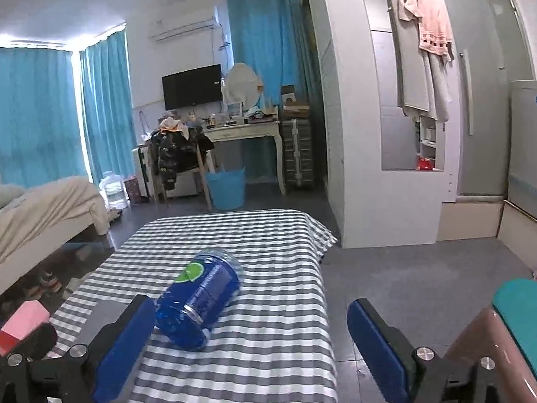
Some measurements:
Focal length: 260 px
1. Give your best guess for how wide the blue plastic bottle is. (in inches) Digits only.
2.3
